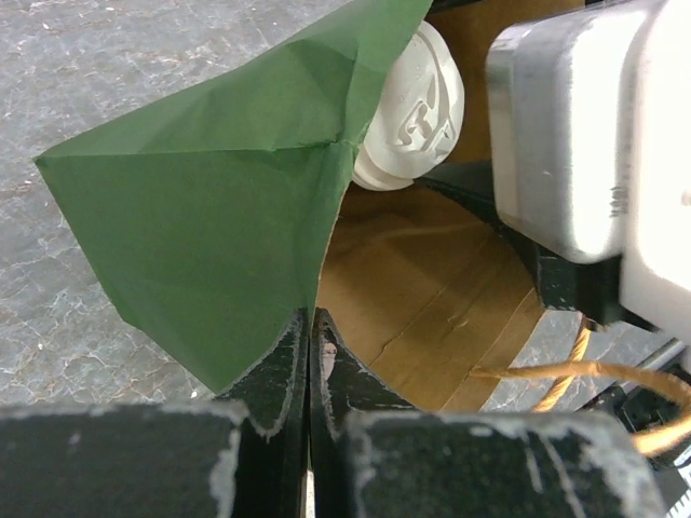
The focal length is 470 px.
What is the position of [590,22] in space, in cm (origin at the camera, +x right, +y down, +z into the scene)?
(3.7, -3.6, 7.4)

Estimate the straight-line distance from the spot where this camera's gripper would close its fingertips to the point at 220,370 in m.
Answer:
0.059

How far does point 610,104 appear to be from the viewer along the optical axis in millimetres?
75

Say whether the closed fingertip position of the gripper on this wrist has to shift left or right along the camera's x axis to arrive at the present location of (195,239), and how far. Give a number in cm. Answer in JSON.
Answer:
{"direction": "left", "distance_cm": 4.1}

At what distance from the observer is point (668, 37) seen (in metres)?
0.071

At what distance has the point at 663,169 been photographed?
77mm

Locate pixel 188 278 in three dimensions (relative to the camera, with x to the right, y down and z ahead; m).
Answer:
(-0.060, 0.008, 0.175)

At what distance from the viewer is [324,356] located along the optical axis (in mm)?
102

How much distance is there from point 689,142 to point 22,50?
1.505 feet

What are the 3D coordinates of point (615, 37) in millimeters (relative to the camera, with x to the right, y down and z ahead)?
(41, -34, 73)

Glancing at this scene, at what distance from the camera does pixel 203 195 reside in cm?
14.9

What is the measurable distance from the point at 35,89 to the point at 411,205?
31.8 centimetres

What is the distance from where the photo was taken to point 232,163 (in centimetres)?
13.6

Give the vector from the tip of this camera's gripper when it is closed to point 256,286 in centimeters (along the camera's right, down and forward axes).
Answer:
(-1.8, -1.0, 0.5)

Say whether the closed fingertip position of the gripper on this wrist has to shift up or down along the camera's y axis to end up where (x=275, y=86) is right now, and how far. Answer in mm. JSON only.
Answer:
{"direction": "up", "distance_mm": 69}

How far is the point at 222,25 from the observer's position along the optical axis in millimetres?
460

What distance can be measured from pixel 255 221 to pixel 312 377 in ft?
0.203

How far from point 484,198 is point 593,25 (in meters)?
0.128

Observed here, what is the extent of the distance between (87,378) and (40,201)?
0.137 m

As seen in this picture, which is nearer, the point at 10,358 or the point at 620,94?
the point at 620,94

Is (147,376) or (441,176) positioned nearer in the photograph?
(441,176)

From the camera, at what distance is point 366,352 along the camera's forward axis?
0.214 m

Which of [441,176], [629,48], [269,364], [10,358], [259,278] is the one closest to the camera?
[629,48]

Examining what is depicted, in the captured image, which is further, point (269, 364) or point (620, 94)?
point (269, 364)

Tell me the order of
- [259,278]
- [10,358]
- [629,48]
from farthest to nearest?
[10,358] → [259,278] → [629,48]

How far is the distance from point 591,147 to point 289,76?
0.284 ft

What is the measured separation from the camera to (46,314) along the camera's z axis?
0.306 m
